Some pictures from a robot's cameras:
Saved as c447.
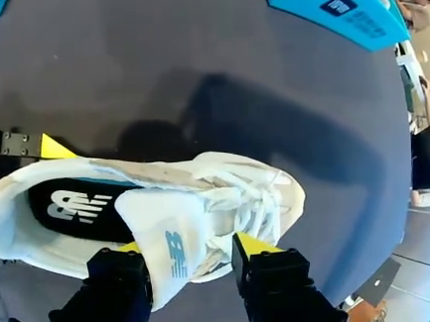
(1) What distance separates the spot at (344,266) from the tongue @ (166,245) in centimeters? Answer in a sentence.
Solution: The actual distance between the spot at (344,266) and the tongue @ (166,245) is close to 45.0 centimeters.
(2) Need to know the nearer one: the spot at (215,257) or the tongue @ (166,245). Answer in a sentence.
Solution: Comparing how far the spot at (215,257) and the tongue @ (166,245) are from the camera, the nearer is the tongue @ (166,245).
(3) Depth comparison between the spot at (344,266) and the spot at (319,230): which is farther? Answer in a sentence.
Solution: Between the spot at (319,230) and the spot at (344,266), the one that lies farther from the camera is the spot at (344,266).
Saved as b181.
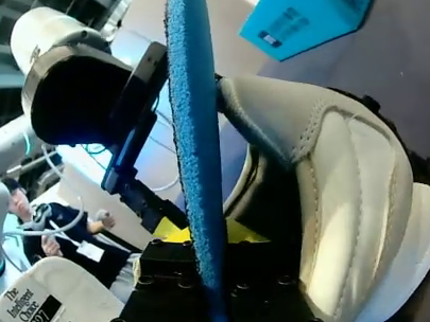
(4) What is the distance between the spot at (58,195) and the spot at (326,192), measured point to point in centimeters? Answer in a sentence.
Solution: Measured in 3D, the distance from the spot at (58,195) to the spot at (326,192) is 317.1 centimeters.
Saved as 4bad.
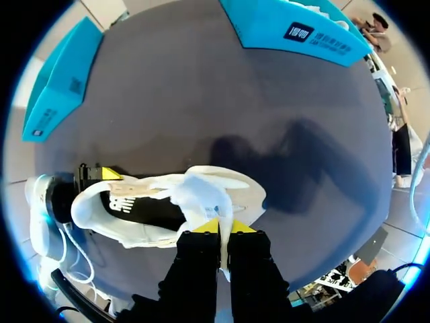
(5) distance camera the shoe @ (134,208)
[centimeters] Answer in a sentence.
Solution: The camera depth at the shoe @ (134,208) is 18.4 centimeters.
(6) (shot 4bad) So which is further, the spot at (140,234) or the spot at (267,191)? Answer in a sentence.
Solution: Comparing the spot at (140,234) with the spot at (267,191), the object at greater depth is the spot at (267,191).
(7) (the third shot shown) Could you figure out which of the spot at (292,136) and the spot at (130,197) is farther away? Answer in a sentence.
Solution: In terms of distance to the camera, between the spot at (292,136) and the spot at (130,197) the larger belongs to the spot at (292,136).
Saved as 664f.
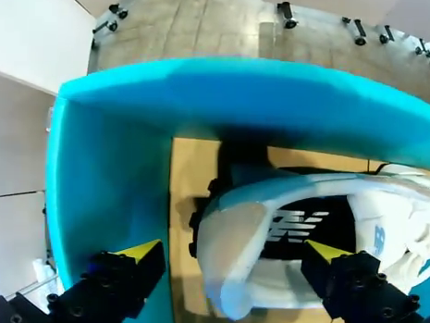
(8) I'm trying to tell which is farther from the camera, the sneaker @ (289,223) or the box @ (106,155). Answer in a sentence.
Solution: Of the sneaker @ (289,223) and the box @ (106,155), the camera is farther from the sneaker.
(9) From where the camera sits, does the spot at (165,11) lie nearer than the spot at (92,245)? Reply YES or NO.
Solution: NO
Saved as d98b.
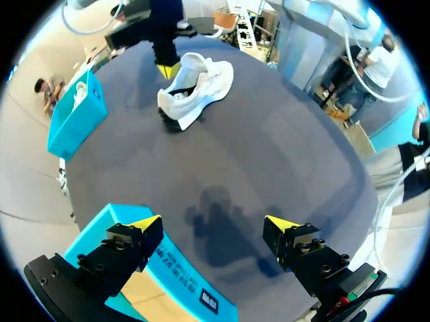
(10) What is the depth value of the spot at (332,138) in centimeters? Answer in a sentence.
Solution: The distance between the lens and the spot at (332,138) is 35.1 centimeters.
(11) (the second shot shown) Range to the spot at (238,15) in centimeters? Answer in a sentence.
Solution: In camera coordinates, the spot at (238,15) has a depth of 138.7 centimeters.
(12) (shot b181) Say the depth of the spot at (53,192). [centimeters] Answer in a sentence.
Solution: From where the picture was taken, the spot at (53,192) is about 273.0 centimeters away.
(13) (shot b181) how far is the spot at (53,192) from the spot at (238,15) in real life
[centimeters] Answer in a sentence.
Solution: A straight line from the spot at (238,15) to the spot at (53,192) would be 334.6 centimeters long.
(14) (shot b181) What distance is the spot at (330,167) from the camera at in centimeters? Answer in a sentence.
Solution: The spot at (330,167) sits 6.3 centimeters from the camera.
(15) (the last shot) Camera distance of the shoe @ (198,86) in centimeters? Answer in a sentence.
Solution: From where the picture was taken, the shoe @ (198,86) is about 30.6 centimeters away.
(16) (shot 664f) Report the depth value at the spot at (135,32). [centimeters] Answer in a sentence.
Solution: Looking through the camera, the spot at (135,32) is about 111.4 centimeters away.
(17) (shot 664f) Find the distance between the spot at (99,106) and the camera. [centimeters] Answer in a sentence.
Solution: The camera sees the spot at (99,106) at a depth of 8.3 centimeters.
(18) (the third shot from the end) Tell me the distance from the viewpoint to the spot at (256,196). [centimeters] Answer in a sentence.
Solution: Looking through the camera, the spot at (256,196) is about 17.0 centimeters away.
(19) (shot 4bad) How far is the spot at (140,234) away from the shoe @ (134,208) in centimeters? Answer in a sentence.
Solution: Taking depth into account, the spot at (140,234) and the shoe @ (134,208) are 4.1 centimeters apart.
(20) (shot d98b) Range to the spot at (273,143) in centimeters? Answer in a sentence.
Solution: The range from the camera to the spot at (273,143) is 35.4 centimeters.
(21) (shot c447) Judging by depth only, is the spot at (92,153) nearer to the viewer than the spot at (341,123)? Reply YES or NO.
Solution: YES
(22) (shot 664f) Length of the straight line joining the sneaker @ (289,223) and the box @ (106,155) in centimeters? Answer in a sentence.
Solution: The real-world distance between the sneaker @ (289,223) and the box @ (106,155) is approximately 13.1 centimeters.
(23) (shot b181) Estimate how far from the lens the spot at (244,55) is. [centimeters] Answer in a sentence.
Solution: The range from the camera to the spot at (244,55) is 161.8 centimeters.
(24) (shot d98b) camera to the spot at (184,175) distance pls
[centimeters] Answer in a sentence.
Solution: Relative to the camera, the spot at (184,175) sits at a depth of 34.0 centimeters.
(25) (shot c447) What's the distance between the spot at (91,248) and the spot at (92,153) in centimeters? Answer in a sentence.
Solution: Taking depth into account, the spot at (91,248) and the spot at (92,153) are 9.3 centimeters apart.
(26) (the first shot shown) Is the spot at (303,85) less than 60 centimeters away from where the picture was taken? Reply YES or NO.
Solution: YES
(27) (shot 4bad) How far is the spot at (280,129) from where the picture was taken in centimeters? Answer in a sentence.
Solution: The camera depth at the spot at (280,129) is 23.0 centimeters.
